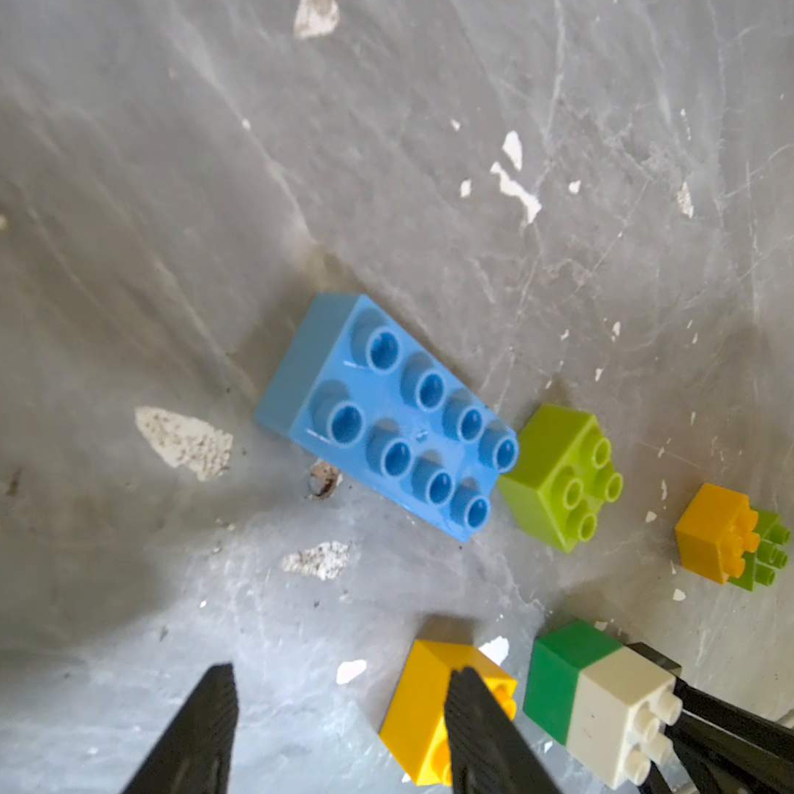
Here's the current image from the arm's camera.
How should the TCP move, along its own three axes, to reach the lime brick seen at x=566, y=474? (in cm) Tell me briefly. Go 7.0 cm right, 0.8 cm up and 6.2 cm forward.
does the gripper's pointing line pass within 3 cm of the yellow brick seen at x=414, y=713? no
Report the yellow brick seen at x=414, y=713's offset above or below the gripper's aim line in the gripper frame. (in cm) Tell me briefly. Go 5.2 cm down.
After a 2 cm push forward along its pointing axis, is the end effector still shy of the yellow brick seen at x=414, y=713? yes
